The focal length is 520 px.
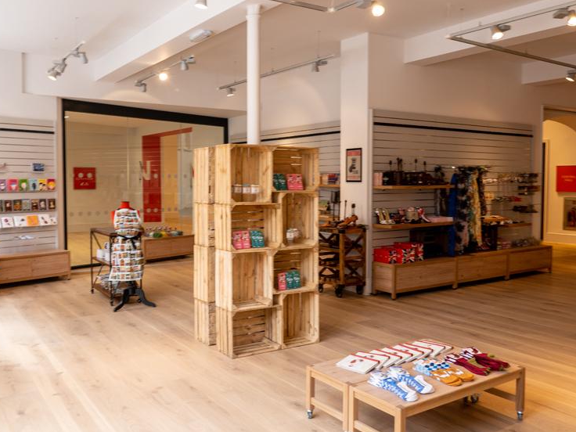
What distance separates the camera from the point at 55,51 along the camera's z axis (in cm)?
846

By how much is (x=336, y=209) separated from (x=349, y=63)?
248 cm

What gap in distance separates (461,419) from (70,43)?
7.50 meters

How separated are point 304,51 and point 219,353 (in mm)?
5485

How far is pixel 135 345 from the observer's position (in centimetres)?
536

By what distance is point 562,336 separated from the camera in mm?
5702

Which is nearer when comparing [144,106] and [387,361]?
[387,361]

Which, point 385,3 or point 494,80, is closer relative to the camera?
point 385,3

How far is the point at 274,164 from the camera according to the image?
5500mm

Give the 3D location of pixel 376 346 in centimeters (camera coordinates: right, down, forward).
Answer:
(89, 132, 531)

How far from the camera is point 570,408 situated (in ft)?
12.8

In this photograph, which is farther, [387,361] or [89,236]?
[89,236]

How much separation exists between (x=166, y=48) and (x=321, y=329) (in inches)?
171

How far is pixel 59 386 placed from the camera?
14.1 feet

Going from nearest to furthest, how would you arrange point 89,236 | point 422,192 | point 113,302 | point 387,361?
point 387,361
point 113,302
point 422,192
point 89,236

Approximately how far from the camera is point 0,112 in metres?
8.41

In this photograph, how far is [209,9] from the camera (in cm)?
598

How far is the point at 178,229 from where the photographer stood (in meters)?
11.3

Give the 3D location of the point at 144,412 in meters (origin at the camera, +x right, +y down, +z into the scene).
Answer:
(-1.04, 1.43, 3.81)

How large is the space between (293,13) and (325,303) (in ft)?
12.6

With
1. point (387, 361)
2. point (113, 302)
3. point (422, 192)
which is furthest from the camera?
point (422, 192)

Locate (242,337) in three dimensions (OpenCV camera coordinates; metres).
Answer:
(-0.47, 1.24, 5.34)

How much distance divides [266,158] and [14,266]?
5155 mm
